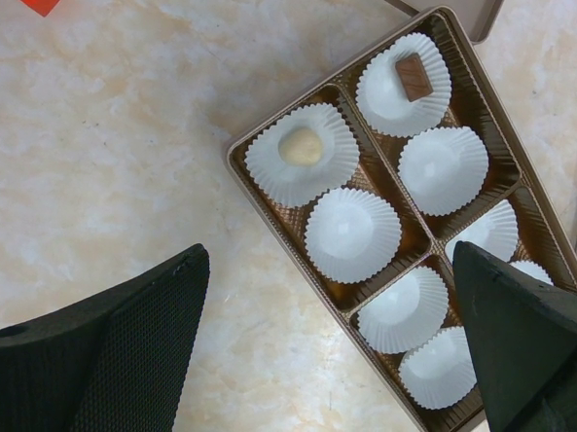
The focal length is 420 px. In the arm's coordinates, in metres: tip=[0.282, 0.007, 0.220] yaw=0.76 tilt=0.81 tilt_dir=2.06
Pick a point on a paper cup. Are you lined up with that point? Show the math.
Paper cup: at (400, 118)
Going straight down, the gripper lands at: (267, 201)
Gap right in the image ≈ 0.113 m
Gap up in the image ≈ 0.067 m
Image right, in the arm's axes = (cos(yaw), sin(yaw)) = (cos(0.76), sin(0.76)) = (0.725, 0.689)
Image up, in the arm's axes = (-sin(yaw), cos(yaw)) = (-0.689, 0.725)
Move = gap right × image right + gap up × image up = 0.113 × (0.725, 0.689) + 0.067 × (-0.689, 0.725) = (0.036, 0.126) m
New position = tip + move = (0.282, 0.007) + (0.036, 0.126) = (0.318, 0.133) m
Length of the move = √(0.036² + 0.126²) = 0.131 m
Lined up (within 0.02 m)? 0.131 ≥ 0.02, so no
